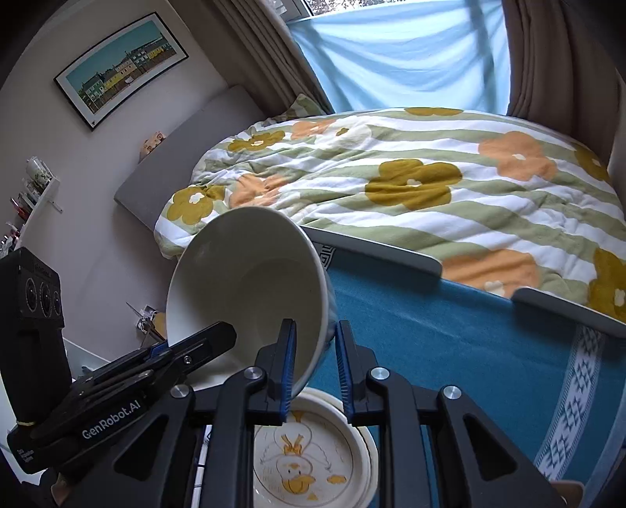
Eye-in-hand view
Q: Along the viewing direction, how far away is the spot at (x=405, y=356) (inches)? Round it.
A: 10 in
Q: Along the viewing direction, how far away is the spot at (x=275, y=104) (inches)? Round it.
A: 54 in
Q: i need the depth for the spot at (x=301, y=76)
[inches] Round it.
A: 46 in
